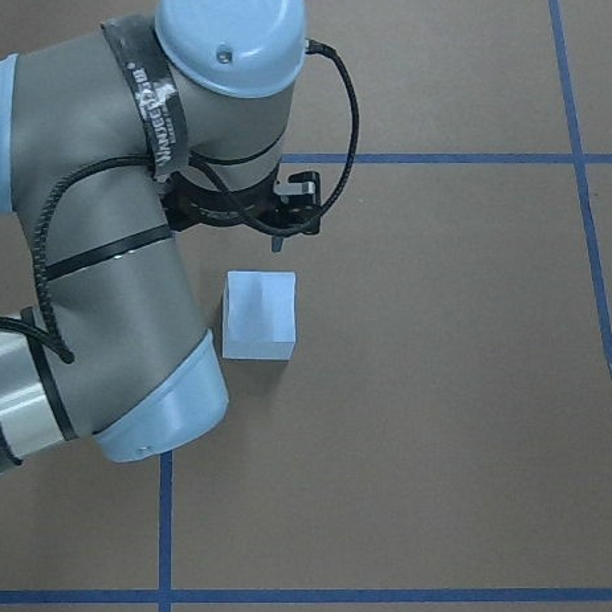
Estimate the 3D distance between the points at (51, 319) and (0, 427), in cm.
5.9
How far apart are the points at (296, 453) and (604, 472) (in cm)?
26.5
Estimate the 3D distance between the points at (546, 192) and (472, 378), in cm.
20.5
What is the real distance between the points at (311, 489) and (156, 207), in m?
0.393
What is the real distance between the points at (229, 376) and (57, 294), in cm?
37.2
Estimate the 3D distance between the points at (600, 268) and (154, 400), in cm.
56.4
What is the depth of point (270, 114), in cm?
51.3
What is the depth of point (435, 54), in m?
0.942
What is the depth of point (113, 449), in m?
0.482
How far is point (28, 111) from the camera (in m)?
0.462
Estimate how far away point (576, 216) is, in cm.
88.4
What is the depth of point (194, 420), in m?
0.474
